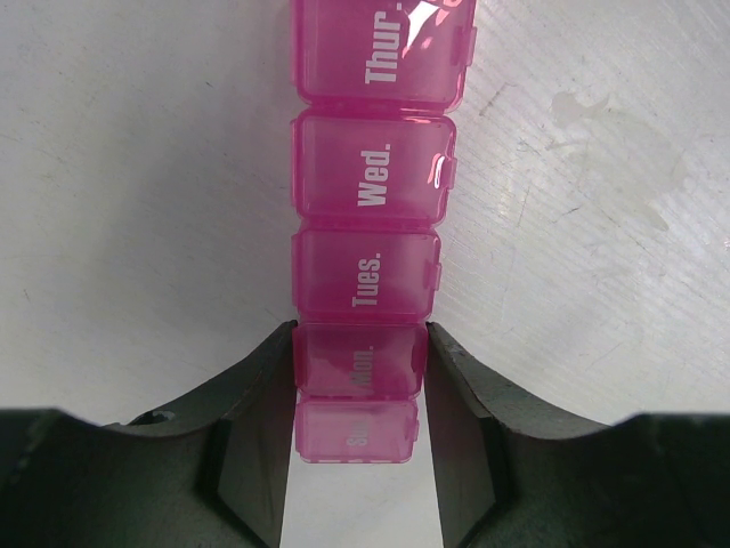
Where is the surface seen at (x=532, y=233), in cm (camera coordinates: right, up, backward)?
(5.2, 1.5, -14.1)

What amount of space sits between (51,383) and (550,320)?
0.18m

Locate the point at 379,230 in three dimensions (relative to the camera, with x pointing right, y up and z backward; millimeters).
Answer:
(3, 13, -117)

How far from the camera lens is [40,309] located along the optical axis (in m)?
0.15

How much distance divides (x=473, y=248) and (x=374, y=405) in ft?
0.19

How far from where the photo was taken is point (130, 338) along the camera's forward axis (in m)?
0.15

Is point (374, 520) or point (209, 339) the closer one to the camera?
point (209, 339)

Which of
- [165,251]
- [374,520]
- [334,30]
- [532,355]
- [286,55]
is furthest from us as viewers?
[374,520]

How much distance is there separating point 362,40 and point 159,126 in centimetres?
6.3

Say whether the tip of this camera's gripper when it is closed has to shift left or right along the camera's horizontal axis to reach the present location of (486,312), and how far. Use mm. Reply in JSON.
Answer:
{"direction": "right", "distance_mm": 42}

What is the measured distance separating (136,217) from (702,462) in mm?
142

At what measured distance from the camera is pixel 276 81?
119mm

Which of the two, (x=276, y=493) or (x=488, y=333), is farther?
(x=488, y=333)

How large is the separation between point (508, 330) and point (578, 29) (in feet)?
0.30

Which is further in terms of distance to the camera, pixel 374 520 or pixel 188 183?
pixel 374 520

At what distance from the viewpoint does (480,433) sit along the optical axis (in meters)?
0.07

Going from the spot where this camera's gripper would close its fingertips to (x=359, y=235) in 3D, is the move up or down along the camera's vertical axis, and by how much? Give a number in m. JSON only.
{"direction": "up", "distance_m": 0.029}

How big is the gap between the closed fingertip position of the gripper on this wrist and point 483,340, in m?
0.04

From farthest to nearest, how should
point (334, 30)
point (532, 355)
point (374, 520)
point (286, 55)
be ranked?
point (374, 520), point (532, 355), point (286, 55), point (334, 30)

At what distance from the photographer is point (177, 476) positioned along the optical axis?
5.4 cm

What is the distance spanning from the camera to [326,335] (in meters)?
0.13

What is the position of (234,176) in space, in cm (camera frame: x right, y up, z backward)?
(-3.9, 3.0, -13.0)

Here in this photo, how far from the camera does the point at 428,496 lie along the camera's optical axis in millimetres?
193

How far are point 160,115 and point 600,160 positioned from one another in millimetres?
127

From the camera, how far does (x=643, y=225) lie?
14.1 cm

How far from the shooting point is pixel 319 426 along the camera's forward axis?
5.63 inches

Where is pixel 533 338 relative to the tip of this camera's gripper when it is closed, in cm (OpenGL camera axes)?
(6.1, -0.3, -0.9)
